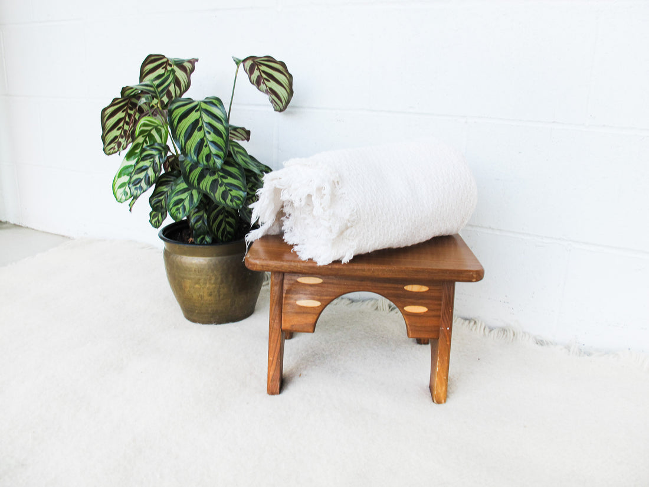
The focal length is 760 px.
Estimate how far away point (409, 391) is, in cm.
116.0
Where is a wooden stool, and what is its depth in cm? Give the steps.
Pixel: (371, 274)
Edges: (271, 293), (479, 280)
Apparent size = √((479 − 271)² + (293 − 280)²) = 208 px
True size ≈ 30.7 cm
Depth = focal length × true size ÷ apparent size = 760 × 30.7 ÷ 208 = 112.2 cm
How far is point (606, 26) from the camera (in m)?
1.198
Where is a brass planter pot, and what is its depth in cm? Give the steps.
Pixel: (209, 279)
Edges: (157, 234), (251, 313)
Apparent size = √((251 − 157)² + (313 − 234)²) = 123 px
True size ≈ 21.6 cm
Depth = focal length × true size ÷ apparent size = 760 × 21.6 ÷ 123 = 133.5 cm
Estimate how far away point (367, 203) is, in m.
1.055
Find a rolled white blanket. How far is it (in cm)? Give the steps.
Pixel: (365, 200)
Edges: (252, 215), (474, 184)
Apparent size = √((474 − 252)² + (215 − 184)²) = 224 px
True size ≈ 32.6 cm
Depth = focal length × true size ÷ apparent size = 760 × 32.6 ÷ 224 = 110.6 cm
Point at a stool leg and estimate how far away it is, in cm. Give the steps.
Pixel: (442, 346)
Edges: (435, 402), (449, 281)
Apparent size = √((449 − 435)² + (402 − 281)²) = 122 px
True size ≈ 18.1 cm
Depth = focal length × true size ÷ apparent size = 760 × 18.1 ÷ 122 = 112.8 cm
